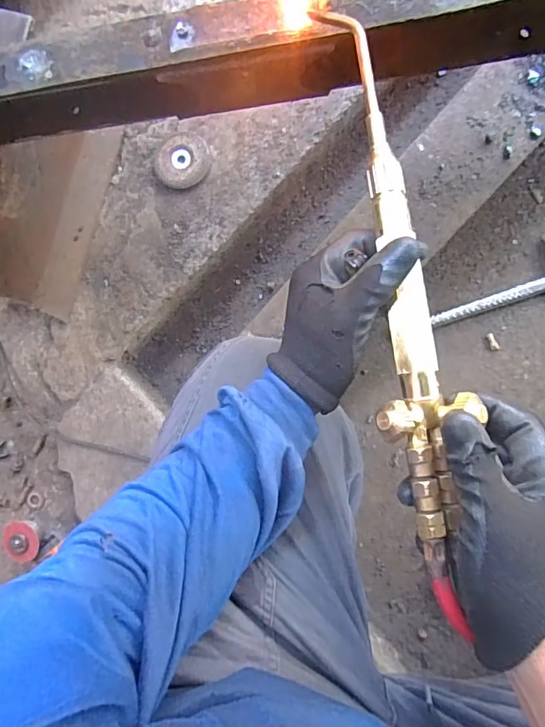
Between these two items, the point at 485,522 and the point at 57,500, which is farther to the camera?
the point at 57,500

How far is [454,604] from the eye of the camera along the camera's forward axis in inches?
12.67

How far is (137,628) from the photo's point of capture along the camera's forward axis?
30.8 cm

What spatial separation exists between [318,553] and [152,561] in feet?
0.53

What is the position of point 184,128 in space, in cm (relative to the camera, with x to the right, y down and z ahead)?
(-14.1, -37.8, 71.7)

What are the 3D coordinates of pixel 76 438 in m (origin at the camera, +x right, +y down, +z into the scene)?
(-0.327, 0.123, 0.776)

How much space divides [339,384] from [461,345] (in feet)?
1.69

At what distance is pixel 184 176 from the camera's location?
71.6 cm

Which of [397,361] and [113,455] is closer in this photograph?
[397,361]

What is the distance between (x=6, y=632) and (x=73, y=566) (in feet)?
0.18

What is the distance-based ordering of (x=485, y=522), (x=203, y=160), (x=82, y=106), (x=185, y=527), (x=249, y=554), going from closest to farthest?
1. (x=485, y=522)
2. (x=185, y=527)
3. (x=249, y=554)
4. (x=82, y=106)
5. (x=203, y=160)

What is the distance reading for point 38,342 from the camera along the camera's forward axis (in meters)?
0.78

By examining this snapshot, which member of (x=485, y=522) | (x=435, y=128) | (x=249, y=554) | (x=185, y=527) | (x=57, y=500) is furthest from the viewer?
(x=57, y=500)

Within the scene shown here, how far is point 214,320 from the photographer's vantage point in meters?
0.85

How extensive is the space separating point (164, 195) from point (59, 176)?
0.556 feet

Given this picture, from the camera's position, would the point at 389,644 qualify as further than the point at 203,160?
Yes

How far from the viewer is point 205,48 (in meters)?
0.39

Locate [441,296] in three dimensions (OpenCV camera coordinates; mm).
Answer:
(285, -116, 804)

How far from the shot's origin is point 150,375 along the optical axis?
867 millimetres

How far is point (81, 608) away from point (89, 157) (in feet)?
2.24

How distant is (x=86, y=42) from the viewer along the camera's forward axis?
1.311 feet

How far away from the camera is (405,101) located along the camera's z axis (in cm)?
78.7

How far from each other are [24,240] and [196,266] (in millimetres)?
262
